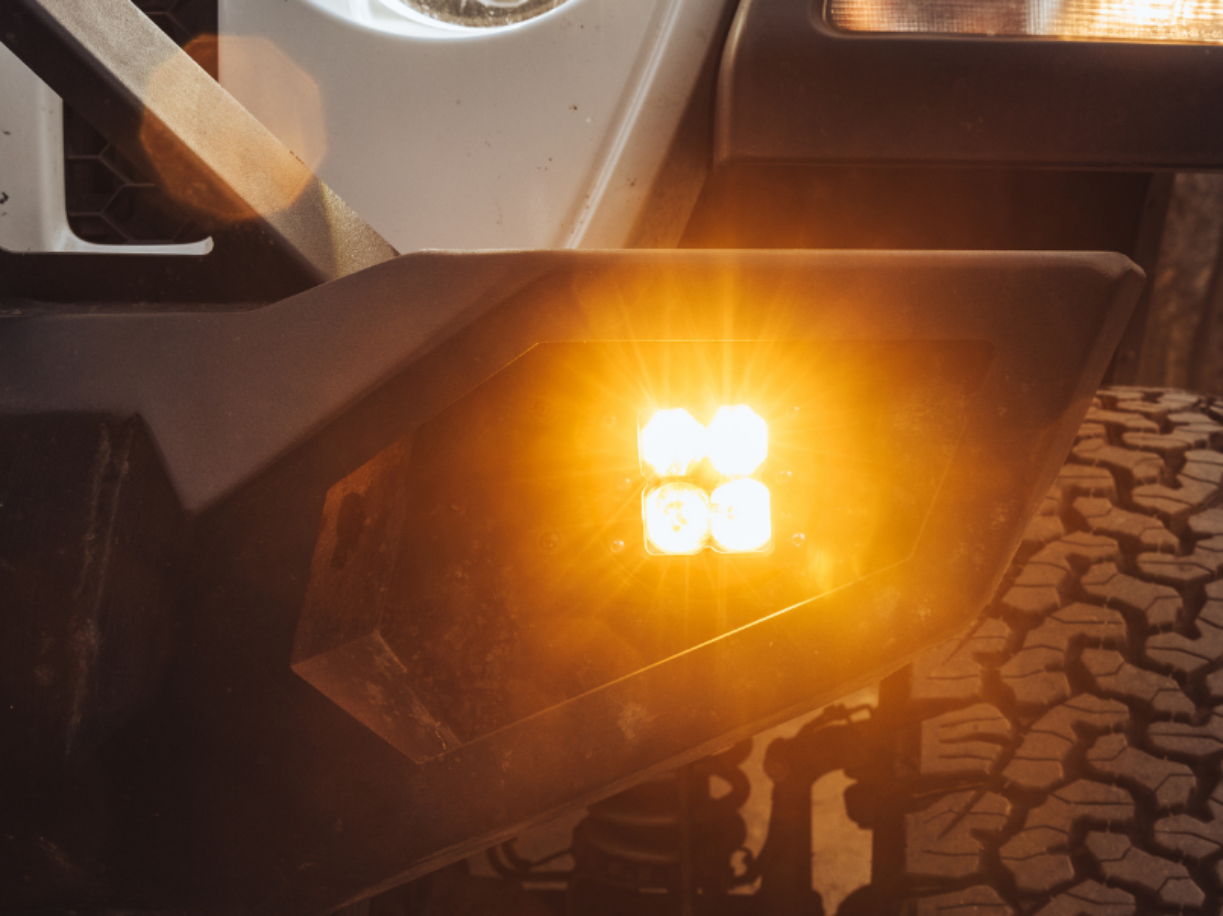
From where this photo was taken, how far away is the led light cube @ column 689, row 499? Answer in cm. Roughly is fine.
=> ~92 centimeters
Find the true width of the led light cube @ column 689, row 499. Answer in cm. Roughly is fine.
=> ~7 centimeters
I'm wondering how far the coil spring @ column 659, row 830 is from the led light cube @ column 689, row 499. Answer in cm. Roughly is fine.
=> ~43 centimeters
how far away is the coil spring from the camera in this shot
Answer in cm. Roughly is fine.
=> ~128 centimeters
